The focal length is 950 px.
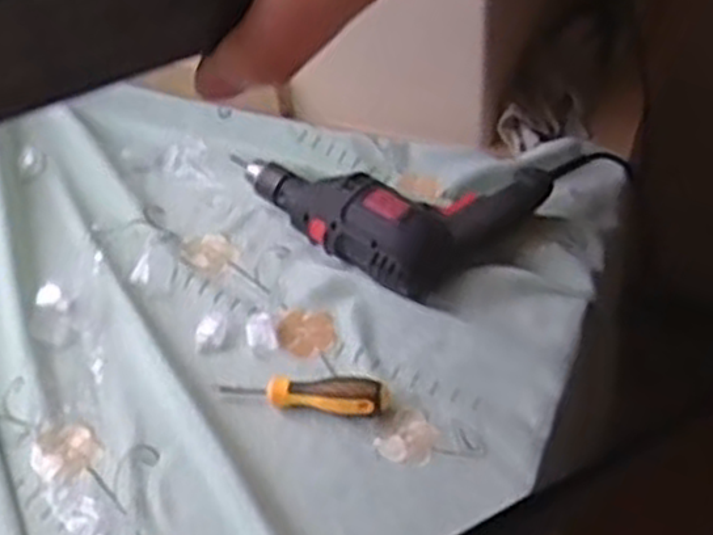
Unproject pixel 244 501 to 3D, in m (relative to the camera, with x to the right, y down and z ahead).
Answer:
(-0.092, 0.192, 0.779)

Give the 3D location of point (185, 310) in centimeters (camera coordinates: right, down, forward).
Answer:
(-16.8, 4.2, 93.8)

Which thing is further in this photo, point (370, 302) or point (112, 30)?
point (370, 302)

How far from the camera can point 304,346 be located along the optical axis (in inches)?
35.28

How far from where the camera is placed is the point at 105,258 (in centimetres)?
97.5

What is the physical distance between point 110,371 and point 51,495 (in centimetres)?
13.2

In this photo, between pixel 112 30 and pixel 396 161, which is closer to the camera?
pixel 112 30

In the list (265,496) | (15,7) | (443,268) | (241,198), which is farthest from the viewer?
(241,198)

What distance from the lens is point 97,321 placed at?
3.051ft

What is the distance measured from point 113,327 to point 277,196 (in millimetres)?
213

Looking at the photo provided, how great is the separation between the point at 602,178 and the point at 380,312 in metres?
0.291

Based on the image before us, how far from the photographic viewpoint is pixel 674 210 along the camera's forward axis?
139.1 centimetres

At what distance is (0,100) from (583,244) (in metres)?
0.806

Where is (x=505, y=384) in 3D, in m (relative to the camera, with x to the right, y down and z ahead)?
(0.132, 0.104, 0.843)

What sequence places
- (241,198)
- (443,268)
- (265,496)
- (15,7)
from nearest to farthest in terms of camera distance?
1. (15,7)
2. (265,496)
3. (443,268)
4. (241,198)

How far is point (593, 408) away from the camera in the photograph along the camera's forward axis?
3.498 ft

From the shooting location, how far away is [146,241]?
38.89 inches

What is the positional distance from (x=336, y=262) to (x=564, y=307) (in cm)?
22.9

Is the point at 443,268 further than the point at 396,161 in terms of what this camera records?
No

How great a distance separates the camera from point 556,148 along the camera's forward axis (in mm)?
1035

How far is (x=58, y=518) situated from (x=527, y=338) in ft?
1.441

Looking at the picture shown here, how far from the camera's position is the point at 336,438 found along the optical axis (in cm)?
81.4

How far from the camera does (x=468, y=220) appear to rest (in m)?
0.912
